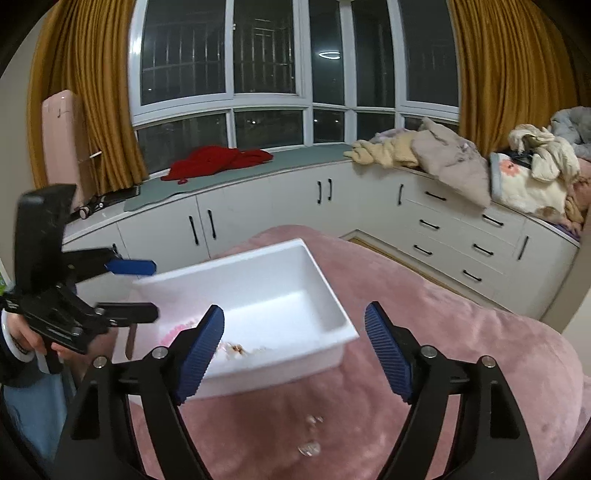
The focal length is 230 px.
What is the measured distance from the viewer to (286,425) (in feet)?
0.682

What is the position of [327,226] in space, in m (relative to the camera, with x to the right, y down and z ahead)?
(0.204, -0.122, 1.423)

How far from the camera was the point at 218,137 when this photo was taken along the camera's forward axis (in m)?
1.378

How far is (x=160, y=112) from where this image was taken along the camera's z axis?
3.348 feet

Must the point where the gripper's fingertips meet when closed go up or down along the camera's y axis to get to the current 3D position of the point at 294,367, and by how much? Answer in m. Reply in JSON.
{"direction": "down", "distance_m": 0.104}

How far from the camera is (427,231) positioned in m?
1.177

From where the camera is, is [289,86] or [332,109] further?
[332,109]

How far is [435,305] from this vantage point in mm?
309

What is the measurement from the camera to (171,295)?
32.0 centimetres

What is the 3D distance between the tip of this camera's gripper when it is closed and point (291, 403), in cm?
19.2

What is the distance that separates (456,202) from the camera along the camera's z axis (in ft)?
3.132

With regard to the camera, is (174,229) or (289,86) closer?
(174,229)

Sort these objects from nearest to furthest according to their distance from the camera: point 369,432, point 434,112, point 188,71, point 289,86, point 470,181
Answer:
1. point 369,432
2. point 470,181
3. point 188,71
4. point 434,112
5. point 289,86

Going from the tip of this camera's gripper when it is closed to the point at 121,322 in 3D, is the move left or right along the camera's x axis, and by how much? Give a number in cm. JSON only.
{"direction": "left", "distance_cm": 13.0}

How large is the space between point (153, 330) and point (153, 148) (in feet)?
4.209

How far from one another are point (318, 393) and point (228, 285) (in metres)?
0.210

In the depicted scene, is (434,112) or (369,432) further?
(434,112)

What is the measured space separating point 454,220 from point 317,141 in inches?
54.11

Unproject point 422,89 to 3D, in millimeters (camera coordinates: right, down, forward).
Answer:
(988, -1215, 1254)

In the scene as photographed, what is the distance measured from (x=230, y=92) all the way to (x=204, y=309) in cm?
147.2

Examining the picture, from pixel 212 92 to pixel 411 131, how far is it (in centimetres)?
130.6

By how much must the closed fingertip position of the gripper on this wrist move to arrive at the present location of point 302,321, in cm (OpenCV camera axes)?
(1.0, 8.4, 21.6)

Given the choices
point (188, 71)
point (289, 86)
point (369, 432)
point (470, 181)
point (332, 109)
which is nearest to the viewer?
point (369, 432)

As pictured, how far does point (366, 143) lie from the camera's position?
1.330 metres

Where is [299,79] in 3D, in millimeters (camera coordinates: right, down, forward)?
(35, -1362, 1505)

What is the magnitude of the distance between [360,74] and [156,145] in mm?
1879

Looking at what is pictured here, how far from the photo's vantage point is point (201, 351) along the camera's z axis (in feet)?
0.277
